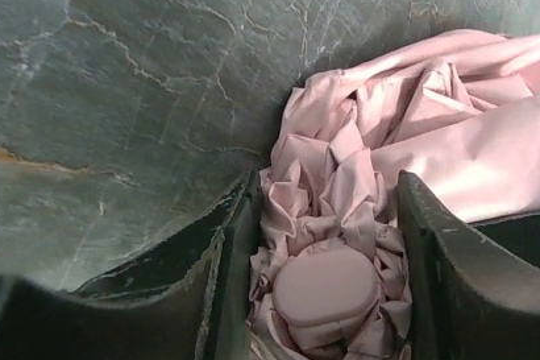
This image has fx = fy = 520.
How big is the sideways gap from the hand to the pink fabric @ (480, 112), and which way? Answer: Should be 5.2 cm to the right.
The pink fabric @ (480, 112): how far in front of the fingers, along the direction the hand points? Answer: I'd say 3.7 cm.
